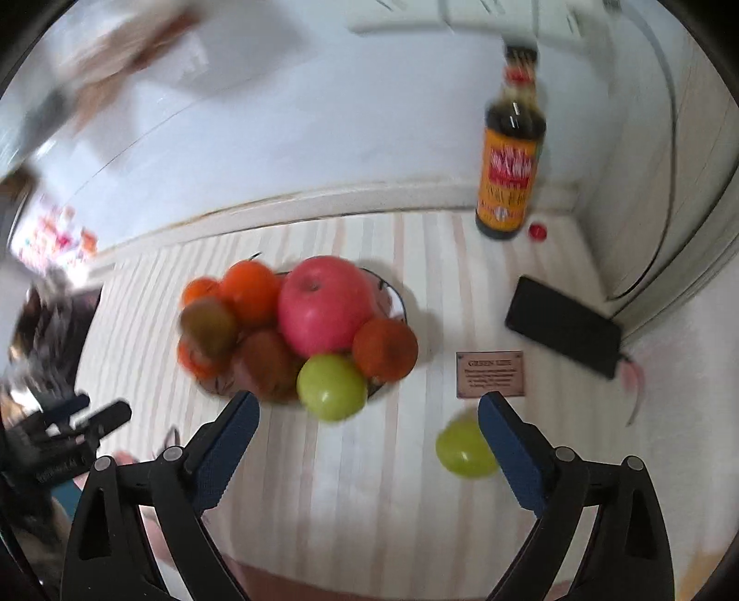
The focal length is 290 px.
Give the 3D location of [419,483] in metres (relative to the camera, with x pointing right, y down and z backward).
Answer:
(0.046, 0.157, -0.231)

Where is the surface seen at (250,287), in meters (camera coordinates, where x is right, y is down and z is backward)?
(-0.121, -0.027, -0.275)

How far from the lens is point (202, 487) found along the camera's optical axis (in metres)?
0.062

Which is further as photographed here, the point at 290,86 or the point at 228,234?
the point at 228,234

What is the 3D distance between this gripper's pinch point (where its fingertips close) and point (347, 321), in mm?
116

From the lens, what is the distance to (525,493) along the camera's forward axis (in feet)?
0.213

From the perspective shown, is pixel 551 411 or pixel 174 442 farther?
pixel 174 442

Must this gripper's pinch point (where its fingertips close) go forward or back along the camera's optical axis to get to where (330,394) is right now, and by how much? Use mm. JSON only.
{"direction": "forward", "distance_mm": 80}

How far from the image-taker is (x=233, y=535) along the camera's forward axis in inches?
8.83

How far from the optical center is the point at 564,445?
0.712 ft

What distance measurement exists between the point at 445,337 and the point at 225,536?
34.1 centimetres

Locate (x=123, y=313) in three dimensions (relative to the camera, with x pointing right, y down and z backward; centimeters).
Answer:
(-47.9, -0.1, -40.7)

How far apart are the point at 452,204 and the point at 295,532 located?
0.436 m

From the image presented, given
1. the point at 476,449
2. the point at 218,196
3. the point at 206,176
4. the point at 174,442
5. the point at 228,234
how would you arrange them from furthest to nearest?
the point at 228,234 > the point at 218,196 > the point at 206,176 > the point at 174,442 > the point at 476,449

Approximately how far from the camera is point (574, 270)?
29.5 cm

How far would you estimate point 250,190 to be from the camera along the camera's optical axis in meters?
0.364

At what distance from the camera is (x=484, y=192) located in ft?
0.933

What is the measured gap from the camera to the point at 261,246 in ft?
1.293

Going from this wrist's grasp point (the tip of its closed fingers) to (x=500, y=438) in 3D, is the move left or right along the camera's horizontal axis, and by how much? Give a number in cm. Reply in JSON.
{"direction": "right", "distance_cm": 4.5}

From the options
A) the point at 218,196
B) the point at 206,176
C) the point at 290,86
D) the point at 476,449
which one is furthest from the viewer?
the point at 218,196

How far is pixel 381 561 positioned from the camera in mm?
199

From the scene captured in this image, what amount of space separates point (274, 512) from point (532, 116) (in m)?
0.459

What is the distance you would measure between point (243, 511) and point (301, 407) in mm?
144

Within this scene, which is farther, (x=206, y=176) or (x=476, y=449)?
(x=206, y=176)

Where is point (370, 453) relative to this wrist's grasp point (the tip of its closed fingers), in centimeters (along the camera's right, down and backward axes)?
(-0.1, 9.6, -12.3)

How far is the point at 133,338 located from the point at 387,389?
1.447 feet

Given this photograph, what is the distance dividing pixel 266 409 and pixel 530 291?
0.319 metres
